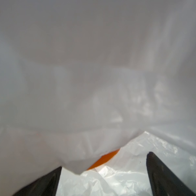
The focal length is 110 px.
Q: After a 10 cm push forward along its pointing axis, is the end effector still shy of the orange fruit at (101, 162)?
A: No
